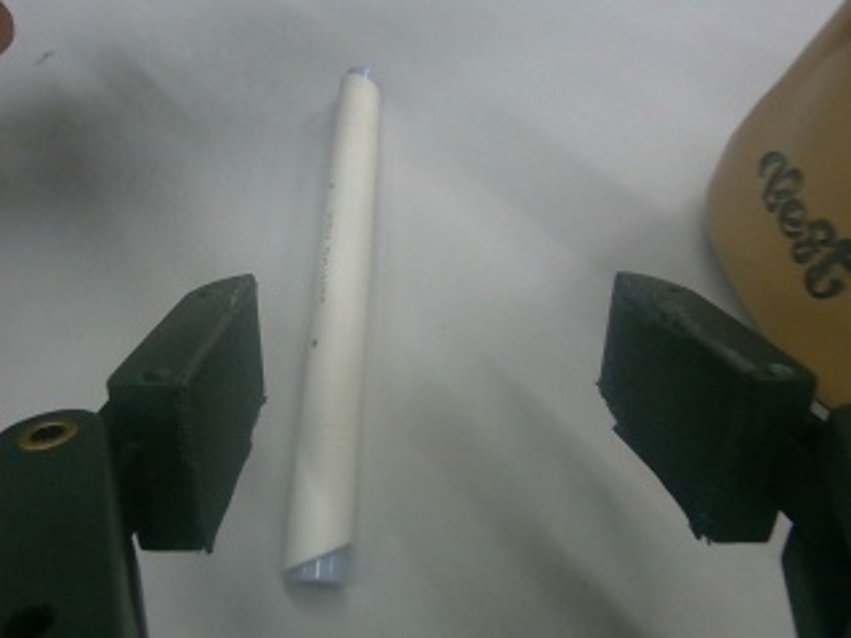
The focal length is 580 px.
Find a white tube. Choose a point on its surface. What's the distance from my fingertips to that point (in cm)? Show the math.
Where the fingertips would meet: at (438, 352), depth ≈ 11.2 cm
White tube: at (341, 320), depth ≈ 13.0 cm
Forward = object depth − fingertip depth = 13.0 − 11.2 = 1.8 cm
Right of the fingertips ≈ -2.0 cm
Down from the fingertips ≈ -0.6 cm
Distance = √(forward² + right² + down²) = √(1.8² + (-2.0)² + (-0.6)²) = 2.8 cm
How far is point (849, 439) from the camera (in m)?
0.06
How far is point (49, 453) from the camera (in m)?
0.06
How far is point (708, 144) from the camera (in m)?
0.17
